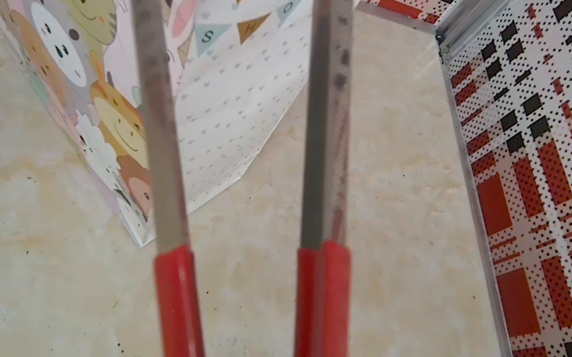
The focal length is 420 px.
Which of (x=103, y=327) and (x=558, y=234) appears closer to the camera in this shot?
(x=103, y=327)

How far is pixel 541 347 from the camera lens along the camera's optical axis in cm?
46.7

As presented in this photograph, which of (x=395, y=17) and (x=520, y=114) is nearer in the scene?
(x=520, y=114)

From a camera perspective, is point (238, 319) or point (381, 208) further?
point (381, 208)

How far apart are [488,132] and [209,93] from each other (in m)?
0.484

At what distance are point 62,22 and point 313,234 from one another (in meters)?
0.208

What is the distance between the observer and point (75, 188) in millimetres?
331

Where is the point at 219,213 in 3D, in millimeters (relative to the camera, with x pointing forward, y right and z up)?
(371, -60, -29)

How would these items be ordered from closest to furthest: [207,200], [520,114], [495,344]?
[207,200], [495,344], [520,114]

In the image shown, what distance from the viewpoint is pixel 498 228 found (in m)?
0.542

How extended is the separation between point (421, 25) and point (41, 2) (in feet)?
1.796

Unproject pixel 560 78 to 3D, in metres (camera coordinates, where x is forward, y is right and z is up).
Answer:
(0.499, 0.305, 0.105)

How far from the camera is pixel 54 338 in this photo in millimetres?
285

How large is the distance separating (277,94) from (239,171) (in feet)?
0.370

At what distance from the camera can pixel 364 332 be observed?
380 millimetres

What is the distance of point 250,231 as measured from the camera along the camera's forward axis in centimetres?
37.6

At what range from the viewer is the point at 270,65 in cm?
22.7

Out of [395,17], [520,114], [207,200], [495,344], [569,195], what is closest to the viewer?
[207,200]

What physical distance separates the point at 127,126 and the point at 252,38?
87 mm

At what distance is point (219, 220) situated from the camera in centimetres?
36.8

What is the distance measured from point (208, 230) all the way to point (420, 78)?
1.144 ft

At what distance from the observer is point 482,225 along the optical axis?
53.1cm

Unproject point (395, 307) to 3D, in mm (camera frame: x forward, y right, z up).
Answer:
(403, 100, -113)
